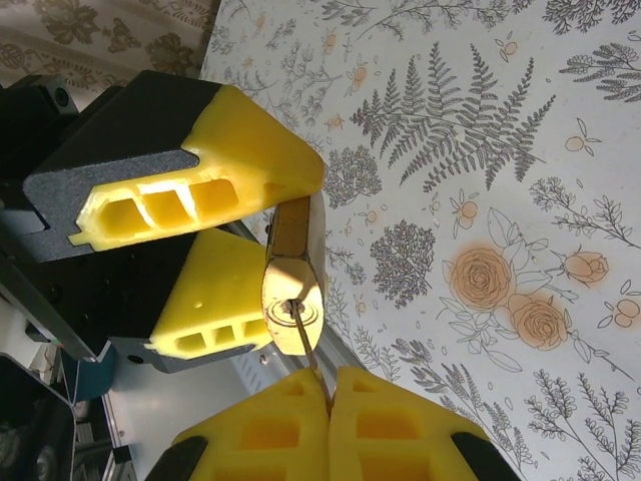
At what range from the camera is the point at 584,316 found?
0.655 feet

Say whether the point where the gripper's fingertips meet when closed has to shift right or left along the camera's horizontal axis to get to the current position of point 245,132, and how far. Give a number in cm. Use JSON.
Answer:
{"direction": "left", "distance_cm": 2.2}

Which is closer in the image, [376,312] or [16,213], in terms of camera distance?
[16,213]

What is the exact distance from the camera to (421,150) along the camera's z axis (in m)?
0.279

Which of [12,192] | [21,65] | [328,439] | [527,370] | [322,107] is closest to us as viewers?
[328,439]

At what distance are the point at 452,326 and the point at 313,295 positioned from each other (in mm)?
177

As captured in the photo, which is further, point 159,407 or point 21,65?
point 159,407

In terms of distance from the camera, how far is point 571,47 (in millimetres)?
211

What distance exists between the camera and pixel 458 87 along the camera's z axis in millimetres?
260

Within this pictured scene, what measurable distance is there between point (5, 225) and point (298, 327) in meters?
0.078

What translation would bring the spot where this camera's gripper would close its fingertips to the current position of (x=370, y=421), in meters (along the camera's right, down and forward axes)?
(0.007, -0.002, -0.022)

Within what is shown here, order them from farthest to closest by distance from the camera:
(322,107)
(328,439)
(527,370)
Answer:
(322,107) → (527,370) → (328,439)

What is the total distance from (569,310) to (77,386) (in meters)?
0.798

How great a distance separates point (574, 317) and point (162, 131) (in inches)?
8.36

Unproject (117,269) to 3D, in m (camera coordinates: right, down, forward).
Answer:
(-0.078, 0.011, 0.146)

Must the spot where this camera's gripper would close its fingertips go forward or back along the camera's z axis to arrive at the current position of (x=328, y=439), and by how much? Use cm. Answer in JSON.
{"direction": "back", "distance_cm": 3.1}

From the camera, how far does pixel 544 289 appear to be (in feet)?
0.703

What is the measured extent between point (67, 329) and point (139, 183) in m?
0.064

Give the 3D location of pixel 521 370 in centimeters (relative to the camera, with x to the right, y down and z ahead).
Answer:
(11.3, 7.4, 22.1)

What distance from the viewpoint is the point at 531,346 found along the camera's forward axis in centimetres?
21.8

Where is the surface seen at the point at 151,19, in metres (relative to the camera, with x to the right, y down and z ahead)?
(-0.252, -0.324, 0.569)

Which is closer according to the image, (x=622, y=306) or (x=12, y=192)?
(x=12, y=192)

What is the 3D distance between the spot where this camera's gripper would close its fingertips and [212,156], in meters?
0.062

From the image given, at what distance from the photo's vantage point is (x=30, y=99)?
11.0 centimetres

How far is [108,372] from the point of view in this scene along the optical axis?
29.51 inches

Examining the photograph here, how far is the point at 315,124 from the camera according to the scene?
1.202 feet
